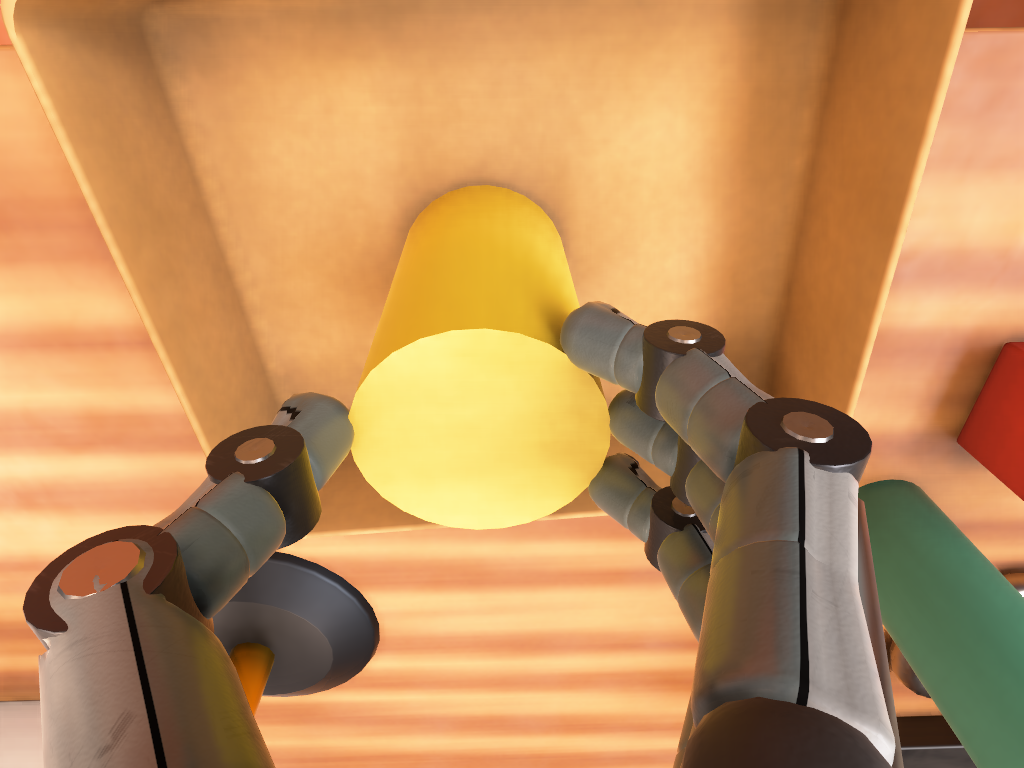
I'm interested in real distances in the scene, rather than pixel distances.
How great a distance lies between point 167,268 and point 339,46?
3.16 inches

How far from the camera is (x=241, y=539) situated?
3.45 inches

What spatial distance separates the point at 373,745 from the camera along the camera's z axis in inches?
14.60

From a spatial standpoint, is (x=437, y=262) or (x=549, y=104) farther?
(x=549, y=104)

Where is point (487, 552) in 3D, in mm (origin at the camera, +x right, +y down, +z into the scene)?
(-12, 83, 278)

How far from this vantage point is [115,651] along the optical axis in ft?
0.212

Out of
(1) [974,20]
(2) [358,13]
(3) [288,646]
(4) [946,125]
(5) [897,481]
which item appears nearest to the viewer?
(2) [358,13]

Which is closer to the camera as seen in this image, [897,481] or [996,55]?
[996,55]

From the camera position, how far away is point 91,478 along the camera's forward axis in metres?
0.248

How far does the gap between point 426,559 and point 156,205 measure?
19.2cm

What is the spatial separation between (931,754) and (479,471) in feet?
1.357

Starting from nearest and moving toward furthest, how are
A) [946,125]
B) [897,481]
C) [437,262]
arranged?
[437,262] → [946,125] → [897,481]

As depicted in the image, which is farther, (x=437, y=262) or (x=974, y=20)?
(x=974, y=20)

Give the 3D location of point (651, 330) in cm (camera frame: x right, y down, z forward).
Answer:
(2.4, -0.9, 9.7)

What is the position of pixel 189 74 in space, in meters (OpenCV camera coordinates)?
(-0.095, -0.091, 0.165)

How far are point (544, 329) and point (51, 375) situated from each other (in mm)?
216

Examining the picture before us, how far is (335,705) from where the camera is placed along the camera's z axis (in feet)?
1.133

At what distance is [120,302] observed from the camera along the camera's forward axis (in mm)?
205

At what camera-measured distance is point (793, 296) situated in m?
0.198

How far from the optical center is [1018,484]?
217mm

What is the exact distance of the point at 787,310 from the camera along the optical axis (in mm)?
203

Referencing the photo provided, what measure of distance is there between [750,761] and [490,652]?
1.017ft

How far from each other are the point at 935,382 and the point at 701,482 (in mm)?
196
